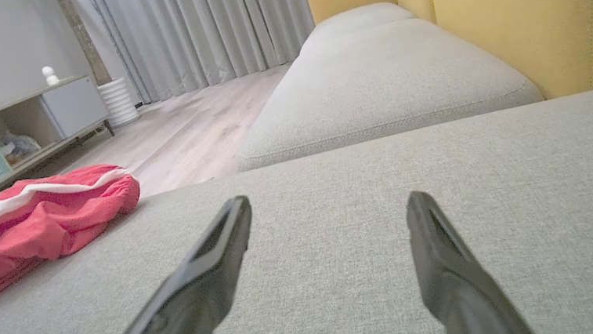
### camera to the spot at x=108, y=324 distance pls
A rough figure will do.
It's 31 cm away.

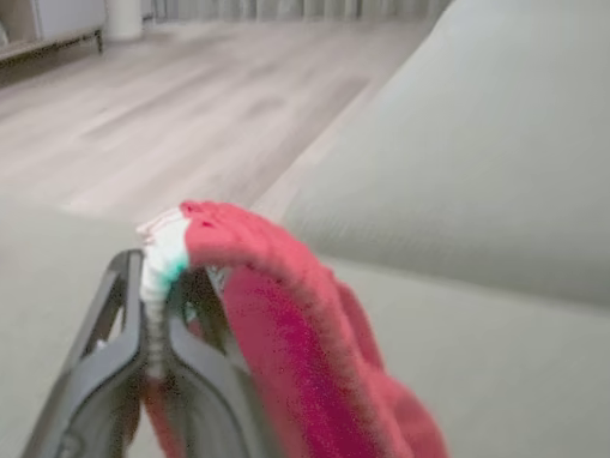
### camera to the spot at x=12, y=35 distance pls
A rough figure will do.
It's 258 cm away.

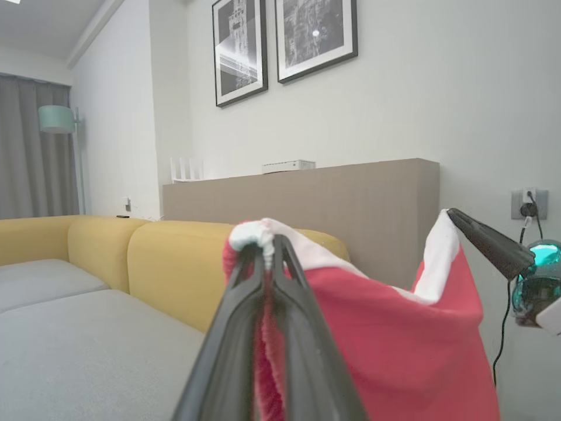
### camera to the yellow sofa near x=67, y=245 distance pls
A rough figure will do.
It's 226 cm away.

